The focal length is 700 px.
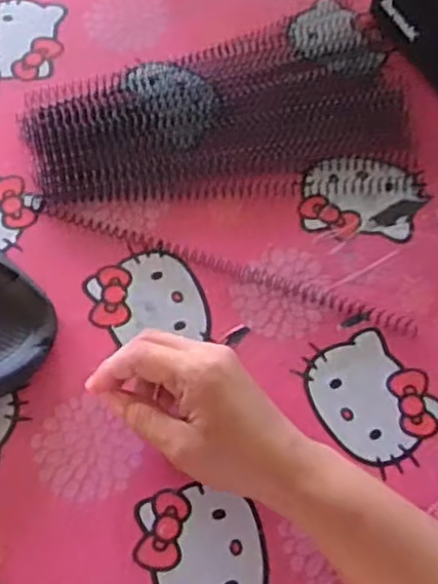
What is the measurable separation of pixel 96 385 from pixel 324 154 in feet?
0.810

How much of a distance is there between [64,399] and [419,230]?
27.2 cm

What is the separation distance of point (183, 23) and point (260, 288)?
0.235 meters

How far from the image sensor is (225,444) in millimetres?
365

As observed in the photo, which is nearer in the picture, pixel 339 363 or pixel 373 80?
pixel 339 363

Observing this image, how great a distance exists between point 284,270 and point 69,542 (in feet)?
0.726

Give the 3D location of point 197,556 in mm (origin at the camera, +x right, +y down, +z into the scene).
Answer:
(-13, 153, 411)

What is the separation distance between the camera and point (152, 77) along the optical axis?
0.522m

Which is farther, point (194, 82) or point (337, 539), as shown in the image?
point (194, 82)

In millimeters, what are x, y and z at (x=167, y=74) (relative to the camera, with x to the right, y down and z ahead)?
(-39, -166, 524)

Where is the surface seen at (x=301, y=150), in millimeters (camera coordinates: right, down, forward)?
(59, -104, 516)

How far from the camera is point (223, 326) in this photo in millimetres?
462

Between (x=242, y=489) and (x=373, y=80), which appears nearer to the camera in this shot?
(x=242, y=489)

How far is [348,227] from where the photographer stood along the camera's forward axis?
0.501 metres

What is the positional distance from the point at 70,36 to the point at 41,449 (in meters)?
0.320

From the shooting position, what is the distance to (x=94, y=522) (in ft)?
1.344

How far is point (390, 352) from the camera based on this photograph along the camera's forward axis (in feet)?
1.541

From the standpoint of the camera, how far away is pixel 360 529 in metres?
0.371

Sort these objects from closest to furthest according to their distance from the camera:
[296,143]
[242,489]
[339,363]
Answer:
1. [242,489]
2. [339,363]
3. [296,143]

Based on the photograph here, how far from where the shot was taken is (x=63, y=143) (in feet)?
1.624

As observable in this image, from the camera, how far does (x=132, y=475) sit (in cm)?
42.0

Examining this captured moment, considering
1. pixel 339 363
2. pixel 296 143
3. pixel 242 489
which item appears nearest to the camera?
pixel 242 489

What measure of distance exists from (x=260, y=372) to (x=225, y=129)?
17.8cm
